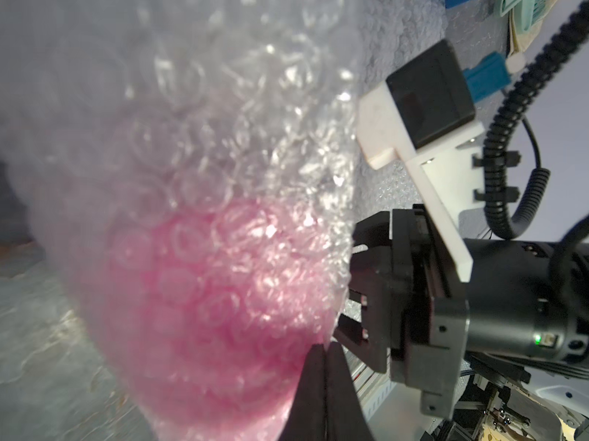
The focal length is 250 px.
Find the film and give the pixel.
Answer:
[211,297]

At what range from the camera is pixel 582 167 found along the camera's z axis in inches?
16.35

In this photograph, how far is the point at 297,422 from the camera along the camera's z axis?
0.061m

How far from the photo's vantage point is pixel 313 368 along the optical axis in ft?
0.256

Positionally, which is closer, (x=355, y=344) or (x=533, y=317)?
(x=533, y=317)

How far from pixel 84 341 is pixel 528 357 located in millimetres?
199

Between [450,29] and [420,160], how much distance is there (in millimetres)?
231

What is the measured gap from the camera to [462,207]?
0.108 metres

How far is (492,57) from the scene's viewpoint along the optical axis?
0.085 metres

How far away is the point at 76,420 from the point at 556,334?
0.717 feet

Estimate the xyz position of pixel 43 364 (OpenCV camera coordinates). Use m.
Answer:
(-0.105, 0.057, 0.115)

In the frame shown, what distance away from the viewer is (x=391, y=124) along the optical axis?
0.094m

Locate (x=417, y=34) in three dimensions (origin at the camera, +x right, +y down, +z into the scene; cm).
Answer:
(10.7, -15.0, 20.2)

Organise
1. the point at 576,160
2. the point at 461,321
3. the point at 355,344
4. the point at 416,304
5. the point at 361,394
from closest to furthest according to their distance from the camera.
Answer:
the point at 461,321 < the point at 416,304 < the point at 355,344 < the point at 361,394 < the point at 576,160

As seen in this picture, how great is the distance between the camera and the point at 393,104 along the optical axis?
9.2cm

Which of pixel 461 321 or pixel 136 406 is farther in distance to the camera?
pixel 136 406

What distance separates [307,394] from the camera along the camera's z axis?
6.9 cm

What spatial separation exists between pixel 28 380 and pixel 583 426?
1.572ft
